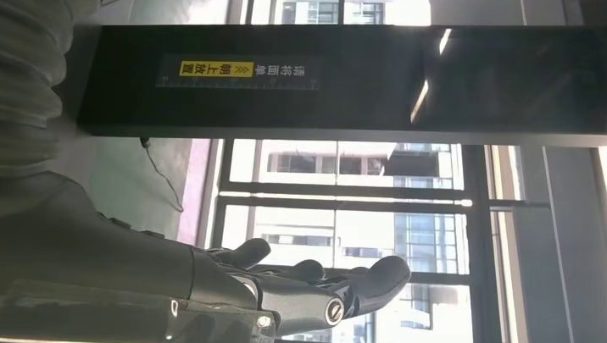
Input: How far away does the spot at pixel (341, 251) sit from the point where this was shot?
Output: Approximately 2805 mm.
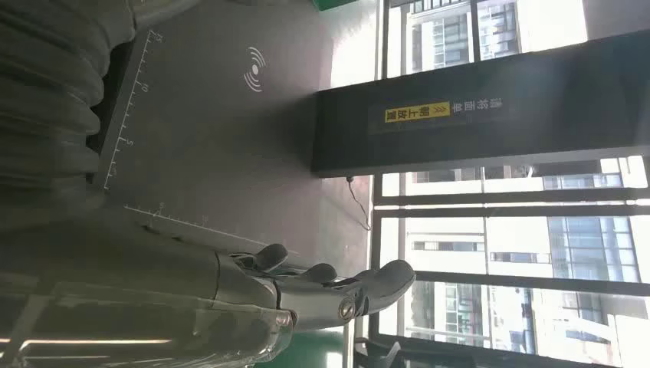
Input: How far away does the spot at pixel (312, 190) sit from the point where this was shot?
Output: Approximately 515 mm.
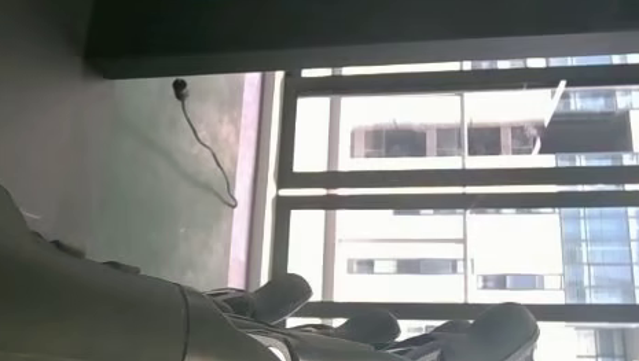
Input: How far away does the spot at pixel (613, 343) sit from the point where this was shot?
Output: Approximately 2473 mm.
